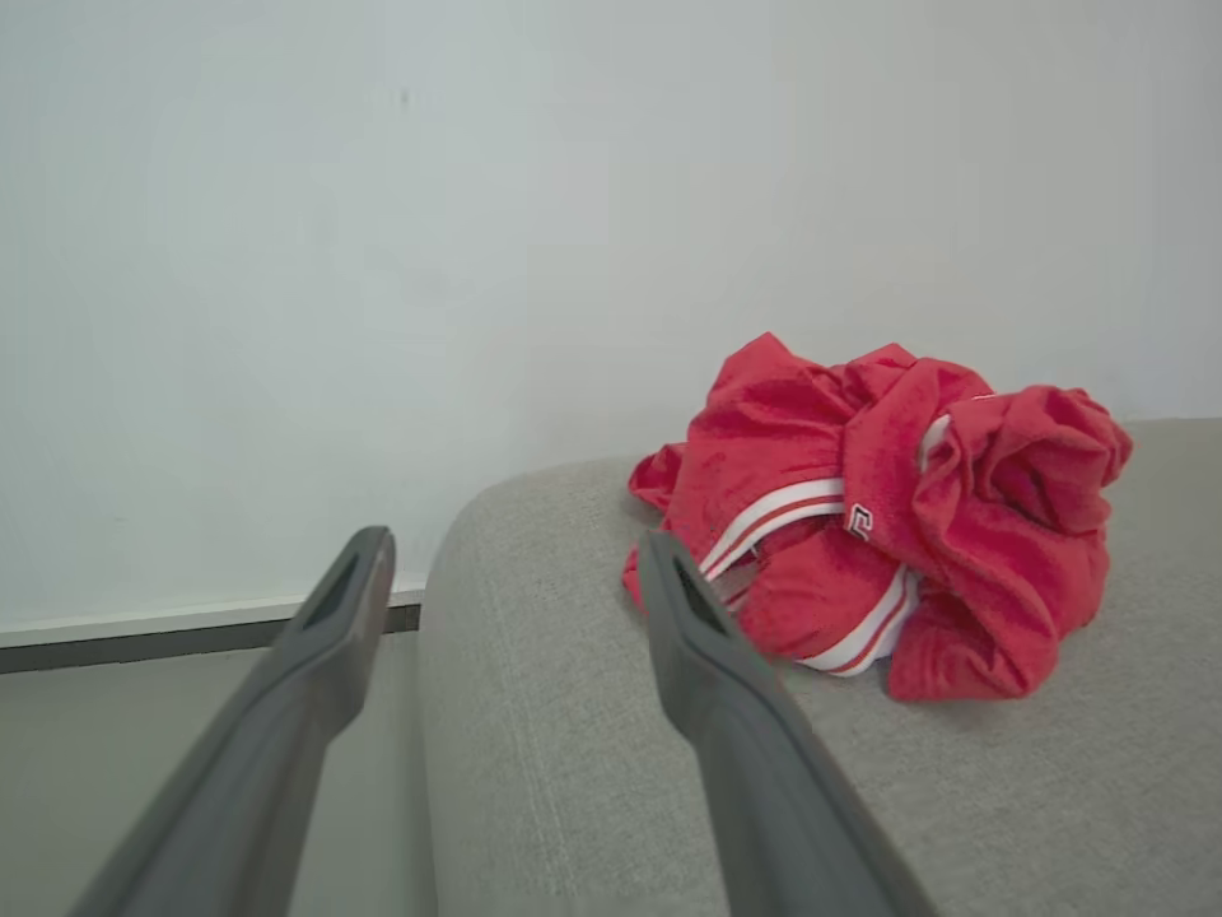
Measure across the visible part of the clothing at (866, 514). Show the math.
Actual size ≈ 23.9 cm
Edges: (642, 460), (1106, 573)
Size in pixels = √((1106 − 642)² + (573 − 460)²) = 478 px
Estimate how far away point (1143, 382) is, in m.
0.866
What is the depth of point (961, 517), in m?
0.237
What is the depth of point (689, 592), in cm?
9.5
